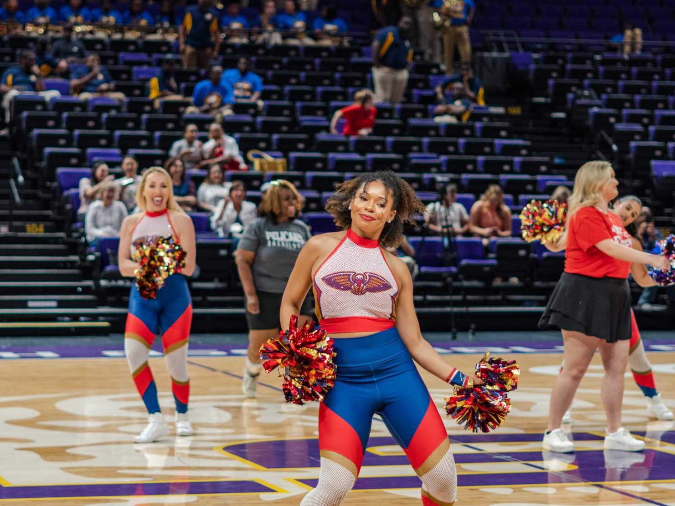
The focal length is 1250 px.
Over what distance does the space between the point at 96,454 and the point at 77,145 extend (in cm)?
936

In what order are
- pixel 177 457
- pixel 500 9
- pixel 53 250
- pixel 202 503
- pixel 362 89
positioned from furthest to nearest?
1. pixel 500 9
2. pixel 362 89
3. pixel 53 250
4. pixel 177 457
5. pixel 202 503

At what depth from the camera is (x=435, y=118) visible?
18999 millimetres

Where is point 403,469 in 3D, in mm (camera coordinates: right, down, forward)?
(384, 1268, 7306)

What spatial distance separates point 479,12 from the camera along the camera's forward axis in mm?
23872

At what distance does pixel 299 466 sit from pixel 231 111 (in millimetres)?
10982

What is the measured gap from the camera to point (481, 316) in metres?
15.5

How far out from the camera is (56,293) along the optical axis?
14875mm

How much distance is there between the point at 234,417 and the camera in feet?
29.7

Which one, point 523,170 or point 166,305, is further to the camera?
point 523,170

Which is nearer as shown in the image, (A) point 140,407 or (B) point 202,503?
(B) point 202,503

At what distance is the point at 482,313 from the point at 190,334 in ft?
11.8

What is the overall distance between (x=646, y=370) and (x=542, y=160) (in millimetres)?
9276

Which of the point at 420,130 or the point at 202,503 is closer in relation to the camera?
the point at 202,503

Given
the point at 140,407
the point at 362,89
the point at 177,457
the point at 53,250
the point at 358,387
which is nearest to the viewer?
the point at 358,387

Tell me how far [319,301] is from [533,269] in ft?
37.1

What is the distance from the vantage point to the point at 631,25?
80.3ft

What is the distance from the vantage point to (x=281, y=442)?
8.07 m

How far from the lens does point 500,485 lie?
267 inches

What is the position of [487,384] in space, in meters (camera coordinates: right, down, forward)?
(0.59, 0.52, 4.93)

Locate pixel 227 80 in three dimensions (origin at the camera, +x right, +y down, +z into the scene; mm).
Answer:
(-1606, -2518, 18232)

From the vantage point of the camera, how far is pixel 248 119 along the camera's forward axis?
17389 millimetres

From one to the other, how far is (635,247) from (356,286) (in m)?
3.48
